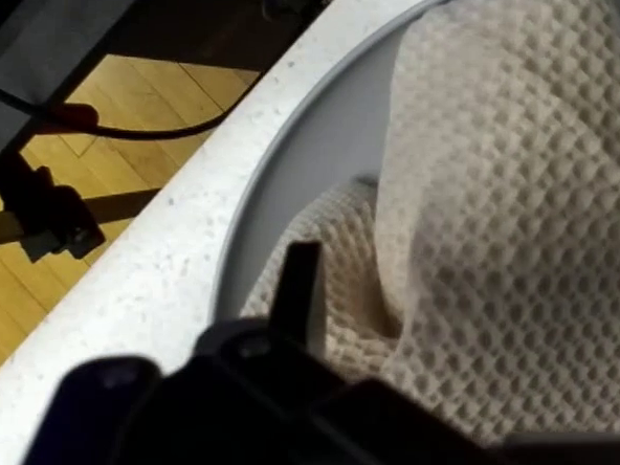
Q1. Please report how much more distance separates the camera from the spot at (19,16) than from the spot at (587,290).
A1. 18.3 cm

Q2. How far away from the viewer does the cloth at (548,231) sit?
A2. 17.3 cm

Q3. Please tell me the depth of the spot at (314,236) as seen from the camera.
A3. 23.0 cm

Q4. Would the spot at (154,104) be more than 50 cm from the camera in this shot? Reply YES or NO.
A4. YES

Q5. Tell me the distance from the camera to the spot at (258,400).
A5. 10.7 cm

